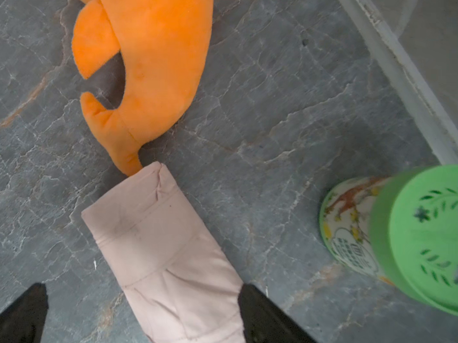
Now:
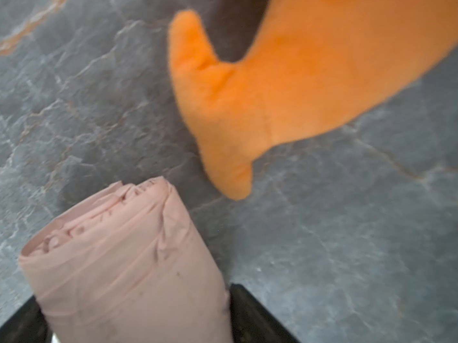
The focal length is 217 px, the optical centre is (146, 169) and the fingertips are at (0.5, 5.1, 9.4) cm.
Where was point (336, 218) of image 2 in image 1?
[199, 182]
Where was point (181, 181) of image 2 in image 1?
[109, 177]
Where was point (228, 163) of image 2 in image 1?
[120, 155]
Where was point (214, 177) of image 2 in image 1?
[118, 166]
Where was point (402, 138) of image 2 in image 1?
[220, 132]
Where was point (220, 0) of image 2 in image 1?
[114, 83]
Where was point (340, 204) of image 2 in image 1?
[199, 174]
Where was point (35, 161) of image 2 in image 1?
[23, 183]
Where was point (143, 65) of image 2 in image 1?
[79, 119]
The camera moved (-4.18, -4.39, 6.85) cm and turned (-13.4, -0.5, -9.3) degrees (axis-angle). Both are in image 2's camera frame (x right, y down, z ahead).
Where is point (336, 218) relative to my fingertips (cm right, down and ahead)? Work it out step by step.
Match in image 1: (199, 182)
Lens distortion: small
Corrected for the turn = (199, 182) rotated by (13.4, 0.5, 9.3) degrees = (203, 140)
Shift in x = 203 − 336 = -133 px
Pixels from centre = 203 − 146 = 57 px
Depth = (focal length × move right − pixels from centre × move ahead) / shift = (217 × (-4.18) − 57 × 6.85) / (-133) = (-907.06 − 390.45) / (-133) = -1297.51 / (-133) = 9.8 cm
Right of the camera ≈ 8.6 cm
Down from the camera ≈ 2.0 cm
Offset = (right, down, depth) − fingertips = (8.6, 2.0, 9.8) − (0.5, 5.1, 9.4) = (8.1, -3.1, 0.4) cm
Between the fingers? no
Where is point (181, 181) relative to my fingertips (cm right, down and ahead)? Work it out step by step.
Match in image 1: (109, 177)
Lens distortion: small
Corrected for the turn = (109, 177) rotated by (13.4, 0.5, 9.3) degrees = (114, 120)
Shift in x = 114 − 181 = -67 px
Pixels from centre = 114 − 146 = -32 px
Depth = (focal length × move right − pixels from centre × move ahead) / shift = (217 × (-4.18) − (-32) × 6.85) / (-67) = (-907.06 − (-219.2)) / (-67) = -687.86 / (-67) = 10.3 cm
Right of the camera = (x − centre x) × depth / focal length = (181 − 146) × 10.3 / 217 = 1.7 cm
Down from the camera = (y − centre y) × depth / focal length = (181 − 169) × 10.3 / 217 = 0.6 cm
Offset = (right, down, depth) − fingertips = (1.7, 0.6, 10.3) − (0.5, 5.1, 9.4) = (1.2, -4.5, 0.9) cm
Between the fingers? no
